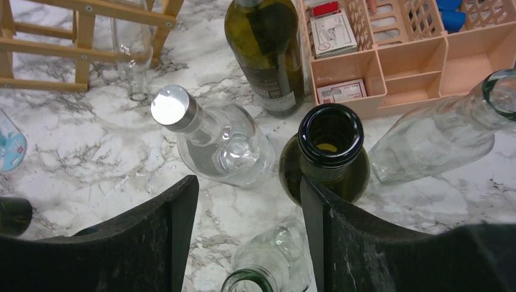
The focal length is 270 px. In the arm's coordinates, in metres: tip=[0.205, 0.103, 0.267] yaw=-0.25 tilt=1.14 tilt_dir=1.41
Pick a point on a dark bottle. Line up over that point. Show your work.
Dark bottle: pixel (323, 154)
Going straight down, the gripper lands at: (290, 203)
Error right in the image ≈ 0.041 m
Error up in the image ≈ 0.006 m
Image right, in the arm's axes = (cos(yaw), sin(yaw)) = (cos(-0.25), sin(-0.25)) = (0.969, -0.247)
Image up, in the arm's axes = (-sin(yaw), cos(yaw)) = (0.247, 0.969)
Move = error right × image right + error up × image up = 0.041 × (0.969, -0.247) + 0.006 × (0.247, 0.969) = (0.041, -0.004) m
Goal = tip + move = (0.205, 0.103) + (0.041, -0.004) = (0.246, 0.099) m
Distance to move = √(0.041² + (-0.004)²) = 0.041 m
Lined up before moving (within 0.02 m)? 0.041 ≥ 0.02, so no
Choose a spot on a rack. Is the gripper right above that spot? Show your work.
Rack: pixel (420, 67)
Going straight down, the gripper lands at: (290, 203)
Error right in the image ≈ 0.195 m
Error up in the image ≈ 0.183 m
Image right, in the arm's axes = (cos(yaw), sin(yaw)) = (cos(-0.25), sin(-0.25)) = (0.969, -0.247)
Image up, in the arm's axes = (-sin(yaw), cos(yaw)) = (0.247, 0.969)
Move = error right × image right + error up × image up = 0.195 × (0.969, -0.247) + 0.183 × (0.247, 0.969) = (0.234, 0.129) m
Goal = tip + move = (0.205, 0.103) + (0.234, 0.129) = (0.439, 0.232) m
Distance to move = √(0.234² + 0.129²) = 0.267 m
Lined up (within 0.02 m)? 0.267 ≥ 0.02, so no
